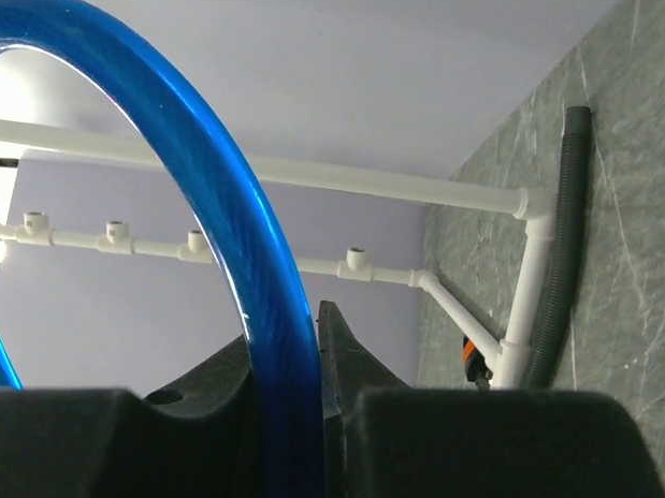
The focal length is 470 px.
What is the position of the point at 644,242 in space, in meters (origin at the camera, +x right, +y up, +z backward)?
(0.254, 0.006, -0.383)

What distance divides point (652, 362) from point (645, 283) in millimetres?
61

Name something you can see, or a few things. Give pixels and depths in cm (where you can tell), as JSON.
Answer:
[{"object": "cable", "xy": [213, 186]}, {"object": "black ribbed hose", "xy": [559, 261], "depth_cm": 46.8}]

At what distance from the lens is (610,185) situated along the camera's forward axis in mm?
433

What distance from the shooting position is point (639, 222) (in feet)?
1.283

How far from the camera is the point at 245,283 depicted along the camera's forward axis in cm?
8.2

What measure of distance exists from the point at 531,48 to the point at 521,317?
305mm

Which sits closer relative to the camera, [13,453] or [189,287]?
[13,453]

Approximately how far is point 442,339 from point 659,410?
1.584 feet

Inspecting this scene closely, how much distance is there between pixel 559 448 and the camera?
0.032 metres

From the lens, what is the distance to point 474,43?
54.0 cm

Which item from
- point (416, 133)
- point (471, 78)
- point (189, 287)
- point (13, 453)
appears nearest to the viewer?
point (13, 453)

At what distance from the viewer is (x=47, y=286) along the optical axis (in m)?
0.922

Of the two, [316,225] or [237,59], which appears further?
[316,225]

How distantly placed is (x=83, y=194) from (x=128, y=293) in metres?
0.237

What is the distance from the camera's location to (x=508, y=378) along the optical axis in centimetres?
52.2

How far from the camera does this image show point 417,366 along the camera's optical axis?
3.094ft

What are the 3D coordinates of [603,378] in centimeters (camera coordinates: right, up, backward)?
(23.7, -11.4, -41.1)
